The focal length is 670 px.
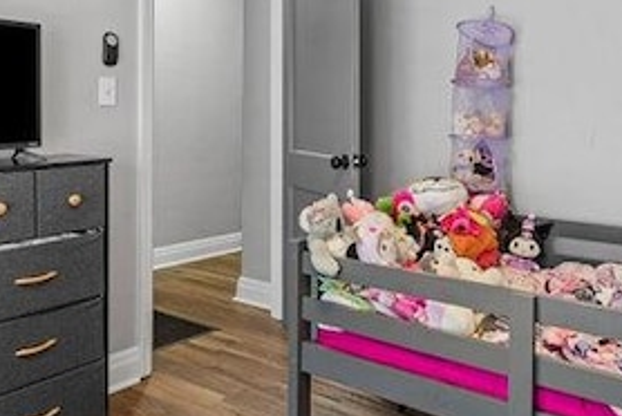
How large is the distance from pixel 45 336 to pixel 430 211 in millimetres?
1345

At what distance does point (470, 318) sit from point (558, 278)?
1.80 feet

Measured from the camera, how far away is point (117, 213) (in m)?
2.92

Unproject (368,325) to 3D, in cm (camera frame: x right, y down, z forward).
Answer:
(18, 34, 207)

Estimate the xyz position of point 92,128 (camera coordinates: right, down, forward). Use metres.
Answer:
(-0.85, -0.33, 2.81)

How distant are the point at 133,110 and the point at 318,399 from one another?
55.6 inches

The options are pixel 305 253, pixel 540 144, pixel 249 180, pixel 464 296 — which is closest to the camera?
pixel 464 296

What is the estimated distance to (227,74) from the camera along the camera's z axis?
5.13 m

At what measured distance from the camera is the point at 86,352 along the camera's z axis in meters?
2.51

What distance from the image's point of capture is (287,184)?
345 cm

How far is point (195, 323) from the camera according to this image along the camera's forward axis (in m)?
3.75

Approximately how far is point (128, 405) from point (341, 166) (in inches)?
49.0

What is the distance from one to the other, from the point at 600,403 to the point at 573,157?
48.4 inches

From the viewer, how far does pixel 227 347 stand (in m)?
3.39

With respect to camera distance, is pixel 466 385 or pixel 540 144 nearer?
pixel 466 385

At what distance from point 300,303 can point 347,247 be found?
25cm

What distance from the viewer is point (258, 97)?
12.7 ft

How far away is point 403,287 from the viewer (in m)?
1.94

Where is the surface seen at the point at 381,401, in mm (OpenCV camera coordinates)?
(298, 757, 2789)

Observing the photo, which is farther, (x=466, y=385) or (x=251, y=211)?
(x=251, y=211)

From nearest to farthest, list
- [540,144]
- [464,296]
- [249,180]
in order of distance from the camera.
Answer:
1. [464,296]
2. [540,144]
3. [249,180]

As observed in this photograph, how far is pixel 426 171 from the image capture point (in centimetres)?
311

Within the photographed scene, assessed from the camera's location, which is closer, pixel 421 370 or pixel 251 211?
pixel 421 370
